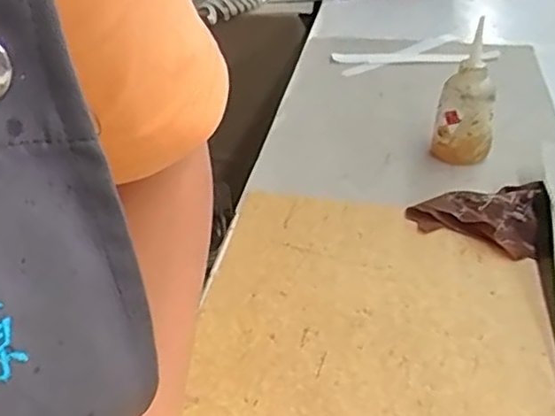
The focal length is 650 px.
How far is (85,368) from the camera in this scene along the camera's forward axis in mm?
158

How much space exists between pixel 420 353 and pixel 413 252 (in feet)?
0.444

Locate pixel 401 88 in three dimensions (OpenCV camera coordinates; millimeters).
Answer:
(176, -171, 936)

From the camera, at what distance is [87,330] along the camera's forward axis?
160 mm

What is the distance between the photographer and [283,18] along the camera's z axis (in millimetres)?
1345

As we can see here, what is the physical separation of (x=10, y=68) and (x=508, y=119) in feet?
2.426

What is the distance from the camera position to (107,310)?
0.164m

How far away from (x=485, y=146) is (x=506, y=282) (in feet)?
0.658

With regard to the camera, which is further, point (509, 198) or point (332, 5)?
point (332, 5)

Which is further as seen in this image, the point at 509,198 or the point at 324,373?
the point at 509,198

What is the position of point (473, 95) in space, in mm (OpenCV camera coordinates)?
(209, -121, 706)

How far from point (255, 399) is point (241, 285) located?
4.97 inches

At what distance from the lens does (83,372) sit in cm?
15.8

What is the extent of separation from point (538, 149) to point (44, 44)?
704mm

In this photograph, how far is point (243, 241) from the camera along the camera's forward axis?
25.44 inches

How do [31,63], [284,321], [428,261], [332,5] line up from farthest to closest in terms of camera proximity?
[332,5]
[428,261]
[284,321]
[31,63]

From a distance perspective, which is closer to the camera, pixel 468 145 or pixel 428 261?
pixel 428 261

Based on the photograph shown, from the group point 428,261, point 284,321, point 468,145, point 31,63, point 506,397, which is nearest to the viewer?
point 31,63

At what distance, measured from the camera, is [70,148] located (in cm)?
15.3

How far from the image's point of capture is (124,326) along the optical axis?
170 mm

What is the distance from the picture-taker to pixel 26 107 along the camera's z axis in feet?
0.482

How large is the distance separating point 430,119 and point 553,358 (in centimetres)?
41.8

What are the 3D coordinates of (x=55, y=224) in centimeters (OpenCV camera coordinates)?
(-5.3, 0.4, 15.3)
